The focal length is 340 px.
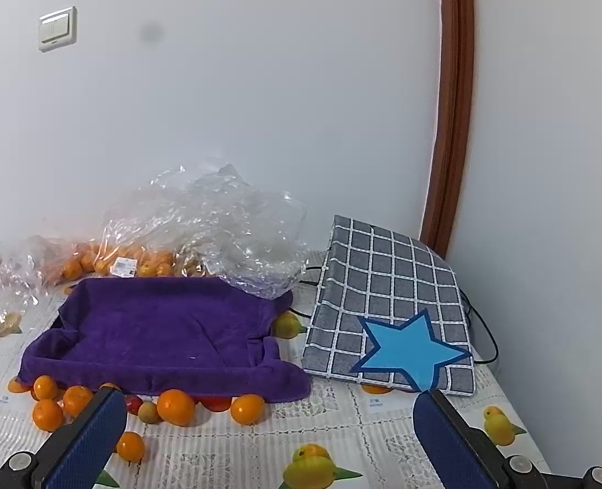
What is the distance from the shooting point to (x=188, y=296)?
0.531 metres

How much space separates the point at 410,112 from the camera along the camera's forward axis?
0.659 m

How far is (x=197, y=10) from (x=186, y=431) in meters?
0.692

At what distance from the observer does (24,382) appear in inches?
12.56

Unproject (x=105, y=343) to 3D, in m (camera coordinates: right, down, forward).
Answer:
(-0.283, 0.138, 0.416)

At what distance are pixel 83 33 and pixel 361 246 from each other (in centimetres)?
69.8

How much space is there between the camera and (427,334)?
459 mm

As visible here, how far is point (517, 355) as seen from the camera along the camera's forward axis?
0.478 meters

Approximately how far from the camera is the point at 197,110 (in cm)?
59.9

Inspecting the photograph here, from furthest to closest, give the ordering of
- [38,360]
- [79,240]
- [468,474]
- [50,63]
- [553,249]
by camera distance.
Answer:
1. [79,240]
2. [50,63]
3. [553,249]
4. [38,360]
5. [468,474]

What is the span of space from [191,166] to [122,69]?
255 mm

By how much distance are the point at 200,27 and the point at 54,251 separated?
520mm

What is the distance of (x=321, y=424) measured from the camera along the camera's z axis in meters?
0.340

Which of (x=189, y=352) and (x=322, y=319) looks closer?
(x=189, y=352)

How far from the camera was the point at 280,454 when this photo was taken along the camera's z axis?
0.301 m

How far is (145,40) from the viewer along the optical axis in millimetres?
518

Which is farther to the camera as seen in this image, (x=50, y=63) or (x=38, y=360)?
(x=50, y=63)

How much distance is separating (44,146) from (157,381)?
1.896 feet

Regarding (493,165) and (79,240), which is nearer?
(493,165)

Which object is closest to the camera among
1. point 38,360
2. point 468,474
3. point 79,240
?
point 468,474

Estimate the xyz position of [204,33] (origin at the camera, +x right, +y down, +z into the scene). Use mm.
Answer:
(-168, -411, 536)

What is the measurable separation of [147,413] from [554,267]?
0.599 meters

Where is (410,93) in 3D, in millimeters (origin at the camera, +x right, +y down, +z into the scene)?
(234, -325, 643)
